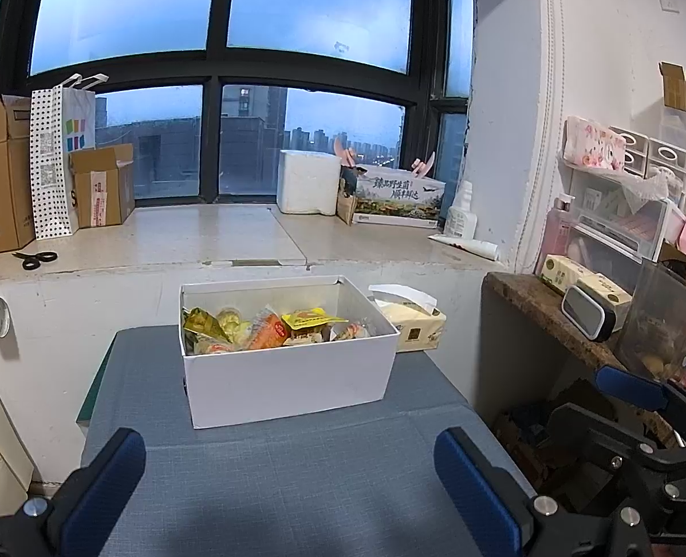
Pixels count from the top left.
From where the picture was taken, the surface at (316, 324) is about twenty inches away.
From where the picture was taken, the white open box @ (293, 379) is about seventeen inches away.
From where the picture was taken, the cluttered shelf @ (585, 328) is about twenty-three inches away.
From where the picture was taken, the grey-blue cloth @ (276, 534) is about eleven inches away.
From where the picture was taken, the surface at (208, 515) is about eleven inches away.
From where the picture was taken, the surface at (453, 552) is about eleven inches away.
The windowsill @ (207, 245) sits twenty-seven inches from the camera.
